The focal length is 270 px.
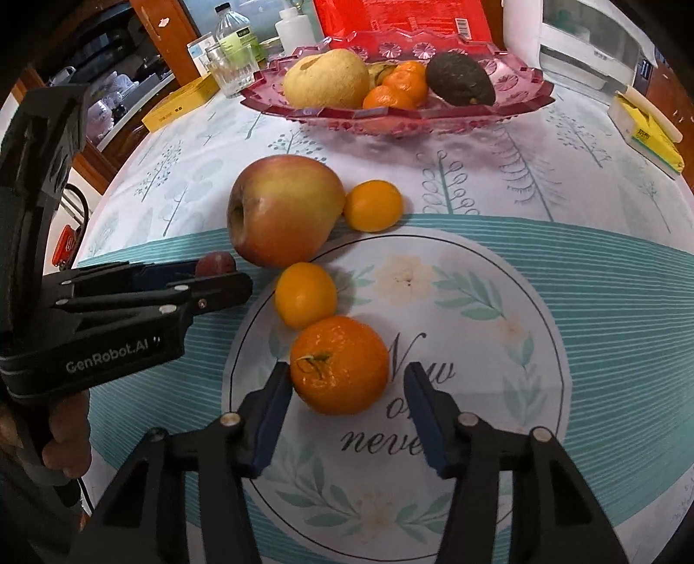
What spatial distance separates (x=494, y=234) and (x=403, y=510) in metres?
0.171

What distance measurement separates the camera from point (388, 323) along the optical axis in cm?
14.1

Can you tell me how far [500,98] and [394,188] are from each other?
0.164m

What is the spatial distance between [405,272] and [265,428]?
112 mm

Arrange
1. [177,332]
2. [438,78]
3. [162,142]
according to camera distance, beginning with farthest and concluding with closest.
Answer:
1. [162,142]
2. [438,78]
3. [177,332]

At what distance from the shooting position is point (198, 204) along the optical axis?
216 mm

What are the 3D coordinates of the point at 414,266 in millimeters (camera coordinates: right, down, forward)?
(39, -19, 151)

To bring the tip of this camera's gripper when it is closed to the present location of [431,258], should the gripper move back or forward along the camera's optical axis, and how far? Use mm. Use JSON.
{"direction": "forward", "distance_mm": 21}

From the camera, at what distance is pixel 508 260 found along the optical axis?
14.0 cm

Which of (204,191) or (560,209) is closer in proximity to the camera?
(560,209)

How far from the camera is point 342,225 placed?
171 mm

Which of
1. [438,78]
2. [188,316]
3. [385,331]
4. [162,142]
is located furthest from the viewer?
[162,142]

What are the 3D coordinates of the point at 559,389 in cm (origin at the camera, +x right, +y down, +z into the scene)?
(11.9, 5.1, 10.7)

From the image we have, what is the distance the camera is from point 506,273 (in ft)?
0.453

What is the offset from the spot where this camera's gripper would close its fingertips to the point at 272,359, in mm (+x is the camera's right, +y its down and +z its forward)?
(-45, -1, 17)

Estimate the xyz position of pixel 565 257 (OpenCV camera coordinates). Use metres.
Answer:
(0.147, -0.028, 0.132)

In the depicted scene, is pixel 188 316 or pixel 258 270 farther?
pixel 258 270

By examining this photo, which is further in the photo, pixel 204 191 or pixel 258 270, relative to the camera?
pixel 204 191

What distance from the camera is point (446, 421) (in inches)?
3.02

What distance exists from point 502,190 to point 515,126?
0.113 m

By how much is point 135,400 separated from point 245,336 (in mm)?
125

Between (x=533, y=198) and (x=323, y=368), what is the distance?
18.9 cm

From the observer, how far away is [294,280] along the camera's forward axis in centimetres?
12.8

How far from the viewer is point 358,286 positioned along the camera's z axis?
0.153 m

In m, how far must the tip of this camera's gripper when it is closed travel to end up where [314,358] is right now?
0.032

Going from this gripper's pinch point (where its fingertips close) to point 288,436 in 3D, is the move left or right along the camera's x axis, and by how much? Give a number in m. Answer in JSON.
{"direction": "left", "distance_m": 0.033}

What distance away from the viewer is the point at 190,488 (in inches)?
4.79
